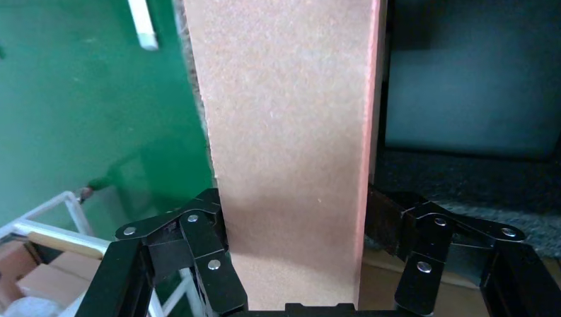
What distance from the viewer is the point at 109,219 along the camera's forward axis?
1.70m

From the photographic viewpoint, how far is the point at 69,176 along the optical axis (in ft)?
5.22

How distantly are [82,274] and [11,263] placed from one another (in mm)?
348

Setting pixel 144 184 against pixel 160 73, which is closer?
pixel 160 73

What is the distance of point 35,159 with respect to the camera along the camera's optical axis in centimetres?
161.0

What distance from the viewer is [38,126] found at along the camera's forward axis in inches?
55.82

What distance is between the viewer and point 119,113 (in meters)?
1.16

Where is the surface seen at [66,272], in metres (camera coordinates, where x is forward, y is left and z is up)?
(1.014, 0.721, -0.384)

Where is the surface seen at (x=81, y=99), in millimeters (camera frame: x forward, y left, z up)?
(1201, 782, 231)

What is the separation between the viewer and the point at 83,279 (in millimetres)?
989

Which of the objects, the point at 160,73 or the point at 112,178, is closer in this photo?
the point at 160,73

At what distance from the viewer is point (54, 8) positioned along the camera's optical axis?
0.99 meters

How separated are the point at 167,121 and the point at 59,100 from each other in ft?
1.78

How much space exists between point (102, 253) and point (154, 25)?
79.0cm

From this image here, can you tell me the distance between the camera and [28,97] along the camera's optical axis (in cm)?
131.9

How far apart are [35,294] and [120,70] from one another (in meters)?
0.77

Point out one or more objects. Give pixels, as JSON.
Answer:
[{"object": "small box", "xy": [288, 133]}]
